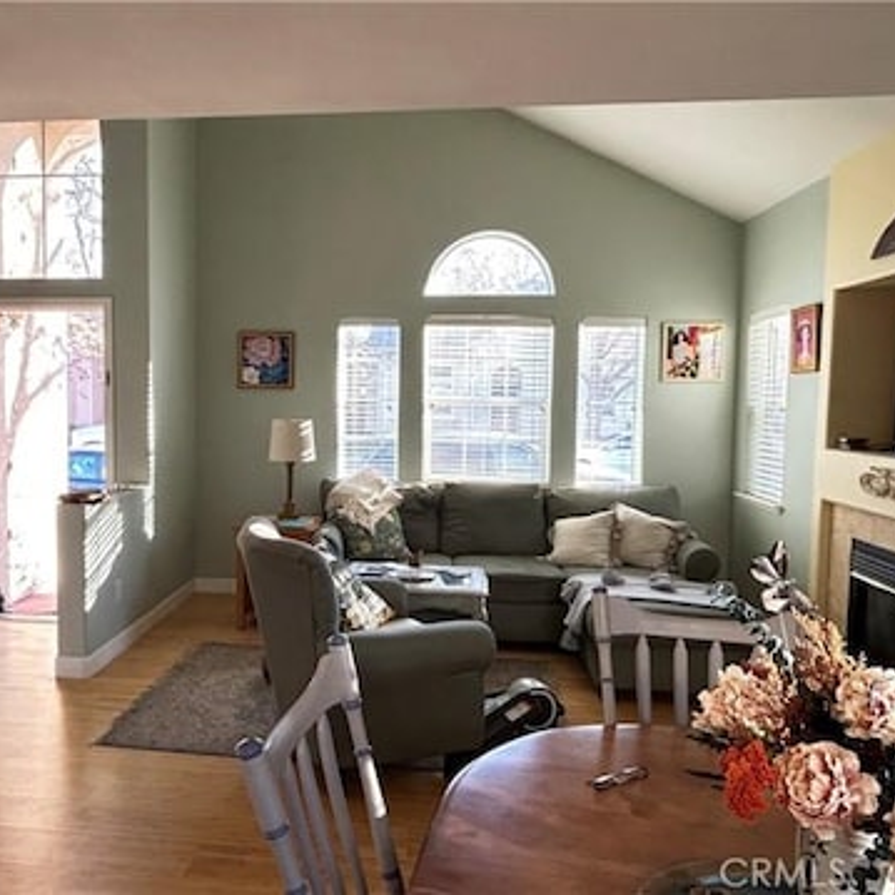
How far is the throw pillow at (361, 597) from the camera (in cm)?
327.7
